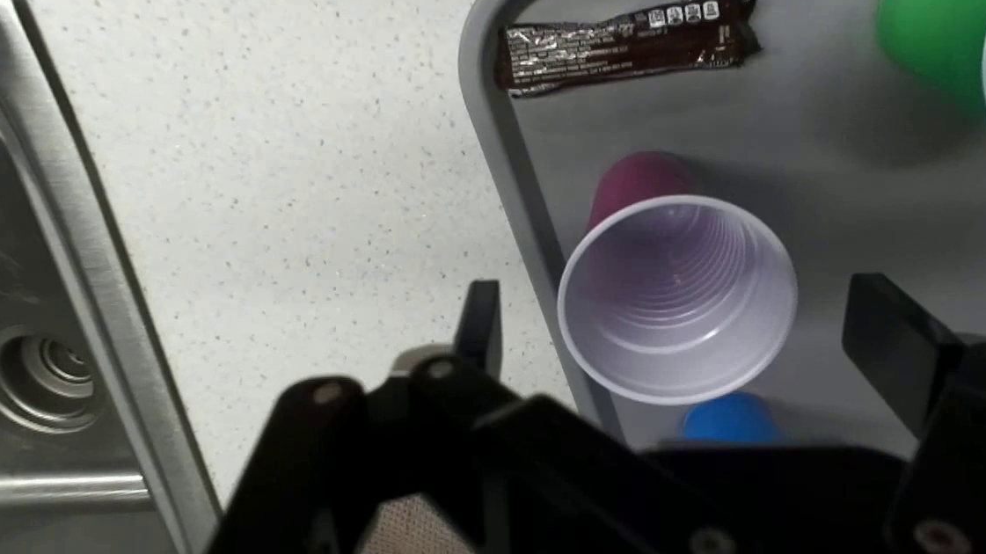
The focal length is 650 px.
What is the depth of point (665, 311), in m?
0.304
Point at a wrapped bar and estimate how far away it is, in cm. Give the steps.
Pixel: (626, 45)
Endpoints: (495, 64), (750, 27)
Span in the image = √((750 - 495)² + (64 - 27)²) = 258 px
Physical span ≈ 12.4 cm
Distance from the camera = focal length × physical span / span in the image = 650 × 12.4 / 258 = 31.2 cm
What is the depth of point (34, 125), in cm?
34.5
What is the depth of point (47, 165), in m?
0.354
